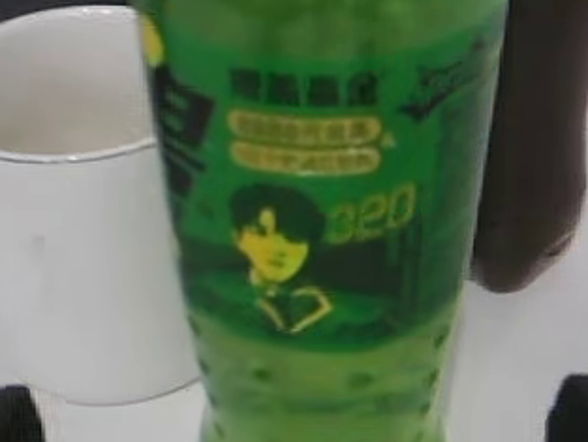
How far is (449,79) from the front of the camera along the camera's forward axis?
0.14 metres

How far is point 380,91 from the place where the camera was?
13.5cm

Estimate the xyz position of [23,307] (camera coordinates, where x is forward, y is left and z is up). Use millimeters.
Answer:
(243, 71, -23)

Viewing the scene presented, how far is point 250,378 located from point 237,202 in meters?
0.04

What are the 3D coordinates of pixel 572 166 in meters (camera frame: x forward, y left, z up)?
(0.288, -0.087, 0.017)

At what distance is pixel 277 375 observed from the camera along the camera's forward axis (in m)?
0.17

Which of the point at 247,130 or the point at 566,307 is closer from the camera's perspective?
the point at 247,130

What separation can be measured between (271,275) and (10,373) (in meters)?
0.14

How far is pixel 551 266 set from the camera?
0.30m

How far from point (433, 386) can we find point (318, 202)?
0.06 meters

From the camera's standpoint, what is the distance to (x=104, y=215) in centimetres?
22.6

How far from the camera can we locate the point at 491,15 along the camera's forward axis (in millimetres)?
143

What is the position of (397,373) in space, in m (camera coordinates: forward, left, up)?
(0.175, -0.020, -0.029)

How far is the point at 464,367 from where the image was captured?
0.27 metres

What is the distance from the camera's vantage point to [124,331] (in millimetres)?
243

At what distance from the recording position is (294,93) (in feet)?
0.44

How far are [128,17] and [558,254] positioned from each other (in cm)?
15.7

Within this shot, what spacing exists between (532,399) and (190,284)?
0.407 feet

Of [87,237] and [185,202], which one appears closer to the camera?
[185,202]

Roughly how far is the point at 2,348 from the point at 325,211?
0.480 ft

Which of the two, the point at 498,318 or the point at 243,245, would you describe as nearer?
the point at 243,245
